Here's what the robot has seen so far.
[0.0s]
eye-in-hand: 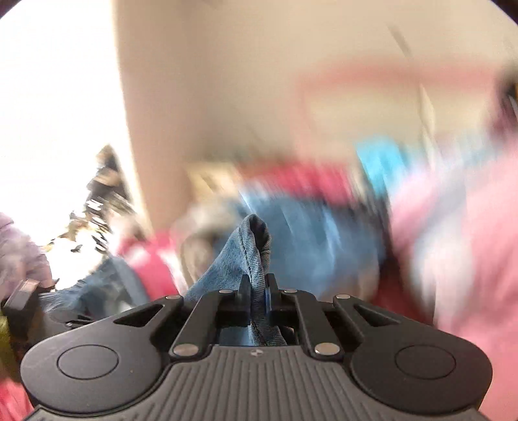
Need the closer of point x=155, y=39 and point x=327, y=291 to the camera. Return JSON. {"answer": "point x=327, y=291"}
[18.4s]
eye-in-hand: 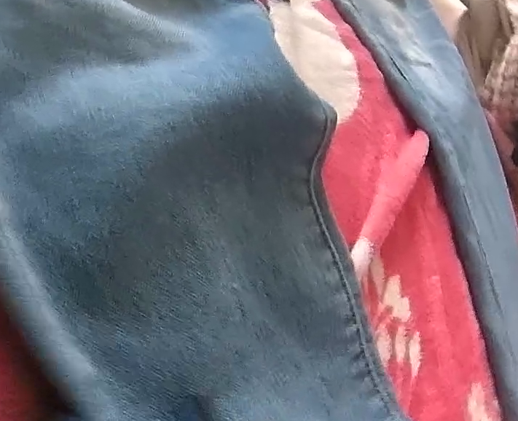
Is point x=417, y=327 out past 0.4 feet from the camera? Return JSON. {"answer": true}
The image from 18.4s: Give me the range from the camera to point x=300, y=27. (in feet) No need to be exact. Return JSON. {"answer_ft": 1}
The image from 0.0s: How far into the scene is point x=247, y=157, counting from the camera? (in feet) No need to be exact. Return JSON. {"answer_ft": 5}
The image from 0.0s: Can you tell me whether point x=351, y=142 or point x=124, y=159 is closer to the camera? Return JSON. {"answer": "point x=351, y=142"}
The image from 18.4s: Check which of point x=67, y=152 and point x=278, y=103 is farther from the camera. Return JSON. {"answer": "point x=278, y=103"}
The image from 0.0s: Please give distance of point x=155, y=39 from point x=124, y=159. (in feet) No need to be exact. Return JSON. {"answer_ft": 3}
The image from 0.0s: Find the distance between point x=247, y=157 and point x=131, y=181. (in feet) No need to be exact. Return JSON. {"answer_ft": 3}
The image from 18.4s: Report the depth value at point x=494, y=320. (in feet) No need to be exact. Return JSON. {"answer_ft": 1}
